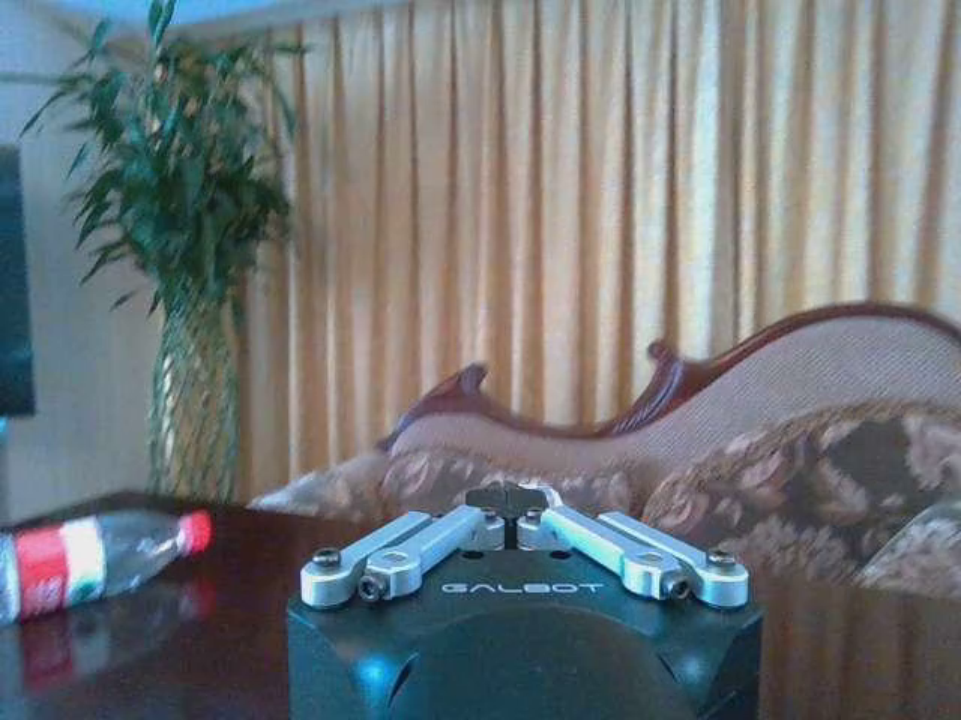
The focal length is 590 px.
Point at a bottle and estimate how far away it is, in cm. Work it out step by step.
Pixel: (98, 555)
Opposite edges: (94, 517), (109, 595)
Size in the image = √((109 - 94)² + (595 - 517)²) = 79 px
Real size ≈ 6.5 cm
Depth = focal length · real size / size in the image = 590 · 6.5 / 79 = 48.5 cm
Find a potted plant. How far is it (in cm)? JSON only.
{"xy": [177, 198], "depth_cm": 192.0}
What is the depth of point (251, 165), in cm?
207.2
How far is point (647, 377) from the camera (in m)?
2.188
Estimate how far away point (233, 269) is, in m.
2.099
